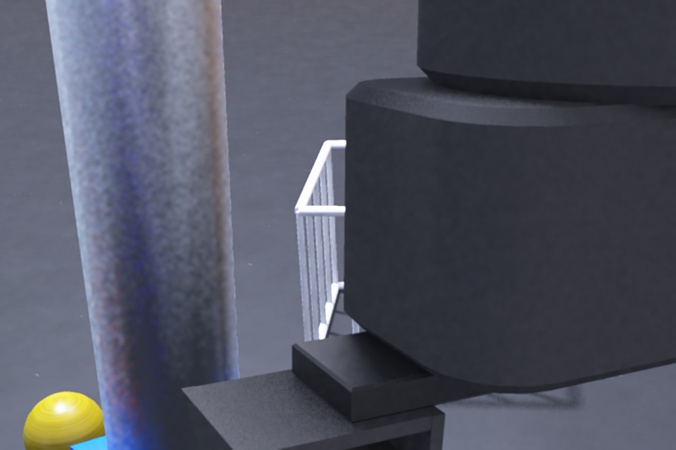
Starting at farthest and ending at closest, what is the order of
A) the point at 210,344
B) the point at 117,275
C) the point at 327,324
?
the point at 327,324 → the point at 210,344 → the point at 117,275

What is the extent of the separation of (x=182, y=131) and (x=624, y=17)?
0.248 meters

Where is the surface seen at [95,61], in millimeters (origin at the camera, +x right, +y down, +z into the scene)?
(-87, -59, 347)

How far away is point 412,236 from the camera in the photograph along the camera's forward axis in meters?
0.151

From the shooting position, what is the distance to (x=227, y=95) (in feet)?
6.317

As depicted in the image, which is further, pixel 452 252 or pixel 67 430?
pixel 67 430

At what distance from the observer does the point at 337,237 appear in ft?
4.052

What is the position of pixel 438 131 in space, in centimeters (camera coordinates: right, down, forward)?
(1.5, -1.4, 14.2)

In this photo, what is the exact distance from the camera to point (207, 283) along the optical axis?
40.3 cm

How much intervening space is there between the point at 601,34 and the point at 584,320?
4.2cm

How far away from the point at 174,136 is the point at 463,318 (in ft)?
0.781

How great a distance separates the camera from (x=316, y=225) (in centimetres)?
95.8

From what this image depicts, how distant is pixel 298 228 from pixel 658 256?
2.339 feet

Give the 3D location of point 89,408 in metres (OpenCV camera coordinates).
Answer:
(-0.202, 0.150, 0.786)

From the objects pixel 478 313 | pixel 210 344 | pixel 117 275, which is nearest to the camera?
pixel 478 313

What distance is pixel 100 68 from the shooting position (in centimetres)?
34.8

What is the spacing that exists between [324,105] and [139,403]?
1.431 metres

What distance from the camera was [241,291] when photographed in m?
1.103

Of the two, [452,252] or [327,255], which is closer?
[452,252]

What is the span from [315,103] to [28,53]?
92.9 centimetres

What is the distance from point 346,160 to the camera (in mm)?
170

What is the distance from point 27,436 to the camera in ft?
2.541
